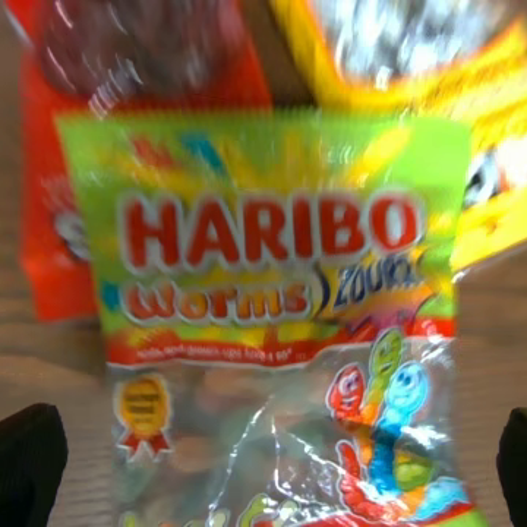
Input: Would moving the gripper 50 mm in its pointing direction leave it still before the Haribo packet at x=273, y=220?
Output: yes
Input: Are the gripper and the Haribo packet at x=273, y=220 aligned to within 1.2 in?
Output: yes
